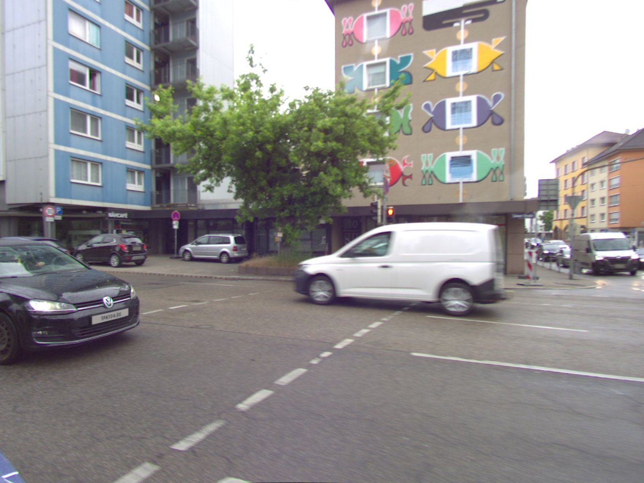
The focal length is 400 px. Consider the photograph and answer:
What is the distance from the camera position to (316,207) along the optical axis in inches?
672

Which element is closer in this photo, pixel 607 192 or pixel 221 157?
pixel 221 157

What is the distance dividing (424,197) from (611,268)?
11.2m

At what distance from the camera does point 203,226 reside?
27.8m

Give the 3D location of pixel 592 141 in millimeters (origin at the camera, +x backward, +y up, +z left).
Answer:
(-79052, 18282, -50659)

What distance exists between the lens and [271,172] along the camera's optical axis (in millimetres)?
16683

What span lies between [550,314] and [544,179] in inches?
1942

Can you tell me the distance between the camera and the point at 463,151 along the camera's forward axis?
865 inches

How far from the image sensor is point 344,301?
9.42 metres

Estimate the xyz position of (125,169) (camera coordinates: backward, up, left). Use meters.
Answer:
(-25.91, 4.66, 13.10)

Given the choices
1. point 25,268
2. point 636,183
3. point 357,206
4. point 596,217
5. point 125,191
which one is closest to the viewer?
point 25,268

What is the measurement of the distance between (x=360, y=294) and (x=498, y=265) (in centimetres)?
265

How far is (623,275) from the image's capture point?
2332cm

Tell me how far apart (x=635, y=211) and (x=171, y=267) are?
72.1m

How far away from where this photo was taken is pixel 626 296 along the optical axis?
40.7ft

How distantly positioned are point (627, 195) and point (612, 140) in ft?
59.6

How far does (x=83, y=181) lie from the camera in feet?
76.4

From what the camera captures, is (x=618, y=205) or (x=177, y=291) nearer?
(x=177, y=291)

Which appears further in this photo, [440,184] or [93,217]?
[93,217]

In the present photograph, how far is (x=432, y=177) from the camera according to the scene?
22.5m

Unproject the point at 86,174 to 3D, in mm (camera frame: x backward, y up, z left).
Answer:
(-23333, 3963, 14197)

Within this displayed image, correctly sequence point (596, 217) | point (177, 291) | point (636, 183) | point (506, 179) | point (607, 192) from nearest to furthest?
point (177, 291) → point (506, 179) → point (636, 183) → point (607, 192) → point (596, 217)

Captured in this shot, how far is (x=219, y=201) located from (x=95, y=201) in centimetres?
767
